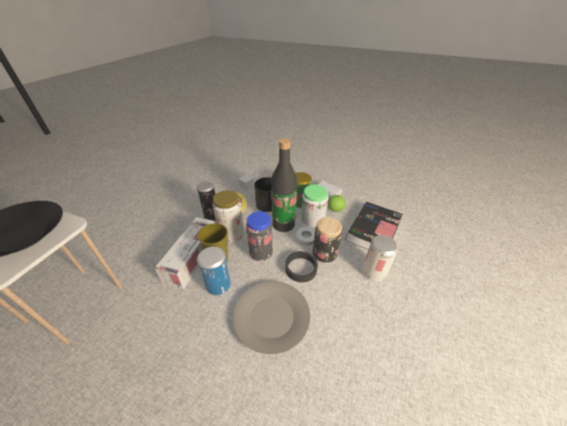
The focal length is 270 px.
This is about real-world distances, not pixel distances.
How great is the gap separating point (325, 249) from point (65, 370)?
64.2 centimetres

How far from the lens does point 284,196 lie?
776 millimetres

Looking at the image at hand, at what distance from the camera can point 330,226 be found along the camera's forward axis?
28.33 inches

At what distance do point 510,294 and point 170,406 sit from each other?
85.4 cm

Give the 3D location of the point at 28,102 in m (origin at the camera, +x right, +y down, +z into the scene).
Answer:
(-1.224, -0.530, 1.286)

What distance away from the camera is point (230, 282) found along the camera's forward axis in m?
0.72

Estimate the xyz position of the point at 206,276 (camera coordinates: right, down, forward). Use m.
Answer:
(-0.183, 0.151, 0.640)

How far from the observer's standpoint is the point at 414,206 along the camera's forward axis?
38.51 inches

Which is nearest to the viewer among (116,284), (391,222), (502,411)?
(502,411)

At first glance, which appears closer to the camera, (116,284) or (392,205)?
(116,284)

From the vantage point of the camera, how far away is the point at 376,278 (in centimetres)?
71.7

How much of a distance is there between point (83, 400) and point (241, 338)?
1.038ft

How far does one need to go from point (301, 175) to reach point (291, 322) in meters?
0.49

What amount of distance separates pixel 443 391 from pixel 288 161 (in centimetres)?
61.7

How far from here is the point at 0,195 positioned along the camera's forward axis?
1.00m

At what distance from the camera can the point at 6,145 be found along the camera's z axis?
1304 millimetres

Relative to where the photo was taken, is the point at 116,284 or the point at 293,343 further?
the point at 116,284

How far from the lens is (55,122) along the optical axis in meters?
1.51

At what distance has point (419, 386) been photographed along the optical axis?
54.4cm

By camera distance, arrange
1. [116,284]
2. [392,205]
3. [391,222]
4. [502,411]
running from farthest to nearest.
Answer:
[392,205] → [391,222] → [116,284] → [502,411]

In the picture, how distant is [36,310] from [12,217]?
0.841 ft

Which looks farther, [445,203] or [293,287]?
[445,203]

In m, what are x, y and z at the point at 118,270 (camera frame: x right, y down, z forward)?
(-0.465, 0.161, 0.754)
